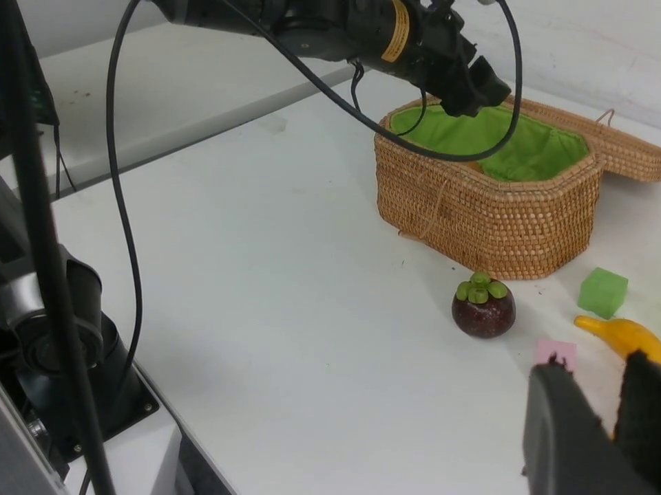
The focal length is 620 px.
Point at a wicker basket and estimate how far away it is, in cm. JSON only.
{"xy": [511, 227], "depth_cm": 65.6}
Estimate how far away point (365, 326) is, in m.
0.686
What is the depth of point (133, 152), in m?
1.147
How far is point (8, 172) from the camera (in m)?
1.033
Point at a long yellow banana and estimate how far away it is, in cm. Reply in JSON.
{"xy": [628, 337], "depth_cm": 60.0}
